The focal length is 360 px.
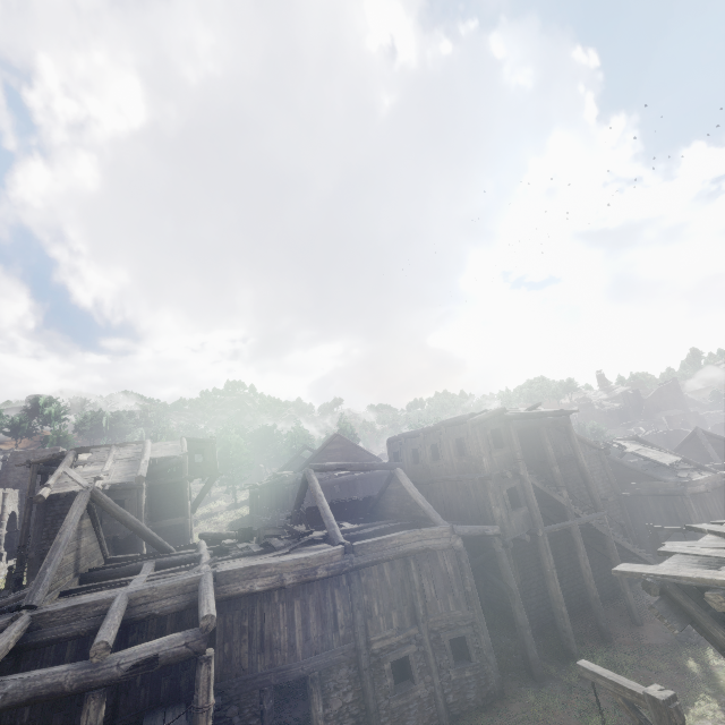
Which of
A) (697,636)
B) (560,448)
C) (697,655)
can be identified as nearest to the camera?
(697,655)

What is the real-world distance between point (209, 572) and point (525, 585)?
15.3 metres

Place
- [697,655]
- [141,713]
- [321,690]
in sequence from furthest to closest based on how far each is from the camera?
[697,655] → [321,690] → [141,713]

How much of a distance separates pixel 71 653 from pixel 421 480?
16.4 meters

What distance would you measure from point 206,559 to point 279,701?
19.8 ft

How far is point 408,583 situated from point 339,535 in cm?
310

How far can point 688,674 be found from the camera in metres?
13.5

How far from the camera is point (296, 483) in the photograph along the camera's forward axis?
30719mm

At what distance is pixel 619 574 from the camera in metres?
7.23

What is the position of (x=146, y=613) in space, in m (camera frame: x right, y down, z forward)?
(-6.22, 7.23, 10.45)

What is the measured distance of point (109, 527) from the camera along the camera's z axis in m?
21.4

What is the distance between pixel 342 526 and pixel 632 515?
68.2 ft

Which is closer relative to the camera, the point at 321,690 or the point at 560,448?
the point at 321,690

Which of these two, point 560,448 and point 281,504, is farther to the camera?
point 281,504

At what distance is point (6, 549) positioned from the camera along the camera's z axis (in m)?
34.3

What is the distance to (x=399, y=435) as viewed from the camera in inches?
949

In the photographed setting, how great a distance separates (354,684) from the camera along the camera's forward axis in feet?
38.6

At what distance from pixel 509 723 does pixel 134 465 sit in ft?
78.8

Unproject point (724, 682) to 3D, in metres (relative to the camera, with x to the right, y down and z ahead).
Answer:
(12.82, 11.34, 12.84)

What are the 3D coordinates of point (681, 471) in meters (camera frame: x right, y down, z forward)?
(21.47, 7.36, 24.41)

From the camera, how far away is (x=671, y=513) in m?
23.0

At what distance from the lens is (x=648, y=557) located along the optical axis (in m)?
19.3
